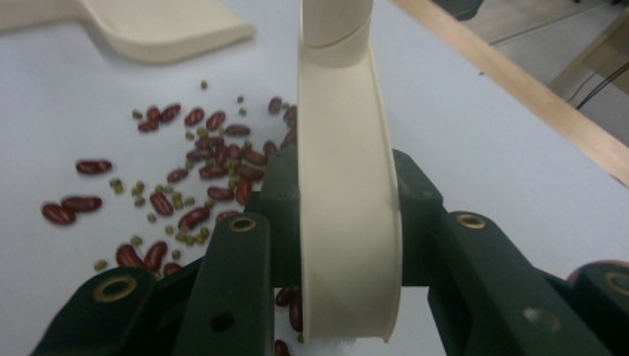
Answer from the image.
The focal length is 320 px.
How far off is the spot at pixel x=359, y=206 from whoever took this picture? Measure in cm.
7.8 cm
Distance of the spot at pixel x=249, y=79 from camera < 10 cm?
no
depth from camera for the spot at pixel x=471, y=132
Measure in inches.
10.1 in
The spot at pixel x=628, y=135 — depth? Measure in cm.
129.2 cm
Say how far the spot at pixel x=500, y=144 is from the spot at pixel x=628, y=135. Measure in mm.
1529 mm
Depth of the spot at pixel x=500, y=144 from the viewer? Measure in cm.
25.6 cm
